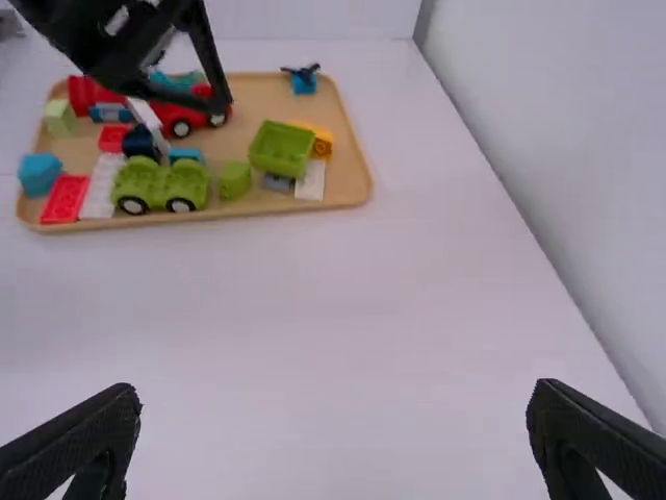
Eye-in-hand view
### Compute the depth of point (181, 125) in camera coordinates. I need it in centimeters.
49.3 centimeters

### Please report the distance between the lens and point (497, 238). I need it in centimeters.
47.6 centimeters

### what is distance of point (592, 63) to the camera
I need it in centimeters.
41.4 centimeters

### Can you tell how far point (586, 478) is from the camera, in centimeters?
8.1 centimeters

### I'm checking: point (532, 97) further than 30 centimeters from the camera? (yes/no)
yes

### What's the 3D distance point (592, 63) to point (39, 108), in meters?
0.650 meters

